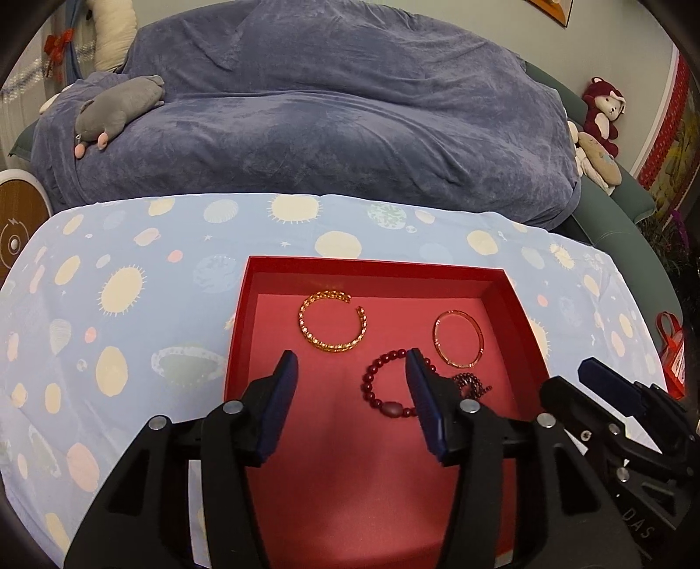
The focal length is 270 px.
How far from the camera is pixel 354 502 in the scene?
141 millimetres

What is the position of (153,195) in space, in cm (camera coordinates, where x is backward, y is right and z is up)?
(-63.0, -60.5, 27.2)

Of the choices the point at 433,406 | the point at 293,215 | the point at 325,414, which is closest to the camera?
the point at 433,406

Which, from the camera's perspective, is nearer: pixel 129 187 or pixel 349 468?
pixel 349 468

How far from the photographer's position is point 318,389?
193 mm

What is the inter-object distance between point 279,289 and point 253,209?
5.49 inches

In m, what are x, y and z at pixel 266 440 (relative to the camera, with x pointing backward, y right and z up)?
(-0.069, -0.025, -0.047)

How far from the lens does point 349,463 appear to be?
0.525 feet

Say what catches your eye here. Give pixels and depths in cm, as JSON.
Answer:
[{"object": "patterned tablecloth", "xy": [131, 280], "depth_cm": 22.0}, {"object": "blue-draped sofa", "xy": [350, 114], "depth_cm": 69.6}]

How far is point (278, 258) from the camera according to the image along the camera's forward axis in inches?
8.07

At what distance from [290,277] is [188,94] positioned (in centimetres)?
119.2

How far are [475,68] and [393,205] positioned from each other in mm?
1137

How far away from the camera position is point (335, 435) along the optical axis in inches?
6.78

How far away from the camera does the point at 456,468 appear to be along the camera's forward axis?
162 mm

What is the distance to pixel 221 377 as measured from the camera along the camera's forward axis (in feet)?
0.606

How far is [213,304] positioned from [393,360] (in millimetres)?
167

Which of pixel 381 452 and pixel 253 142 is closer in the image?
pixel 381 452

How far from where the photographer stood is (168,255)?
24.9 cm
